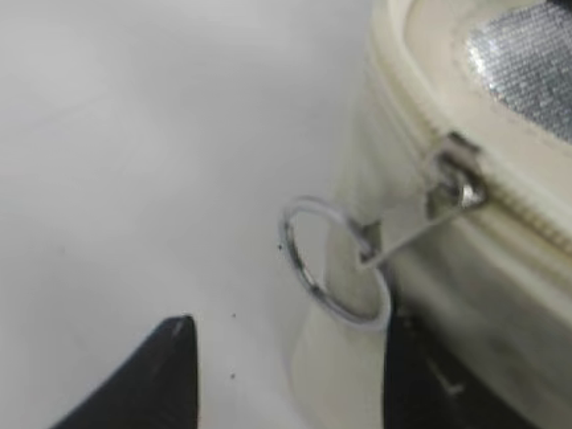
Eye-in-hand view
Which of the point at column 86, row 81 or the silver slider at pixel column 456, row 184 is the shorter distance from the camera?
The silver slider at pixel column 456, row 184.
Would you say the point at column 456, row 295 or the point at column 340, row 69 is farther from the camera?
The point at column 340, row 69.
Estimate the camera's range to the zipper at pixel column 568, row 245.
9.0 centimeters.
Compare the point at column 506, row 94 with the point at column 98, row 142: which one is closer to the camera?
The point at column 506, row 94.
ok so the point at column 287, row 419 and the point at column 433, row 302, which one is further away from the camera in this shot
The point at column 287, row 419.
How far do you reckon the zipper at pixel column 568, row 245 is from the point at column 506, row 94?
3.4 centimeters.
